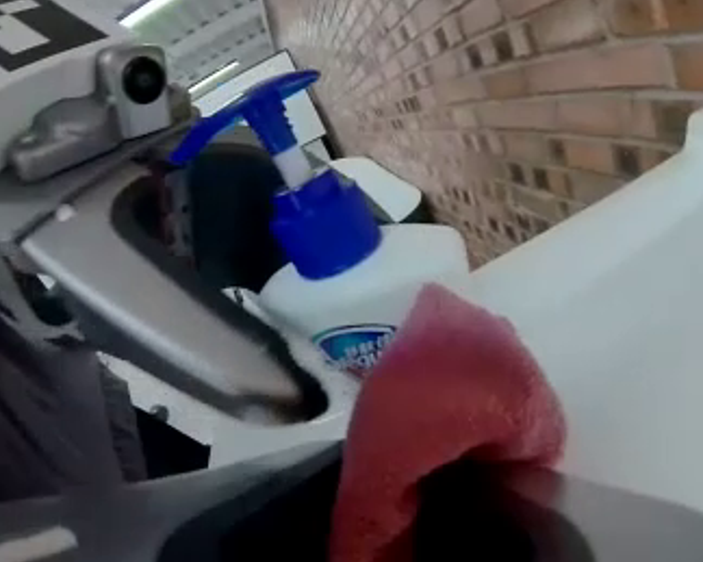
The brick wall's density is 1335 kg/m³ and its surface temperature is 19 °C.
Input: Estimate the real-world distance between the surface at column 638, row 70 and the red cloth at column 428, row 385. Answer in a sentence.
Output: The distance of the surface at column 638, row 70 from the red cloth at column 428, row 385 is about 0.422 m.
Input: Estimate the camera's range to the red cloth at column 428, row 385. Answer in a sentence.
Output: The red cloth at column 428, row 385 has a depth from the camera of 0.079 m.
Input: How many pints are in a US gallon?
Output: 8 US pints
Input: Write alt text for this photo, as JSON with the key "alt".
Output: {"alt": "A white pump bottle with a blue top behind a soft reddish-pink item, seen close up near robot hardware and a brick wall"}
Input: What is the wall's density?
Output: The wall's density is 1335 kg/m³.
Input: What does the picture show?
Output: A tilted close-up shows a blue-topped pump bottle, a soft reddish-pink item in front of it, grey robot hardware on the left and a brick wall behind.
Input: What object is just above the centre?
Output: A white bottle with a blue pump
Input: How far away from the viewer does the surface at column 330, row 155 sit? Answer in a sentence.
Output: Looking through the camera, the surface at column 330, row 155 is about 3.398 m away.
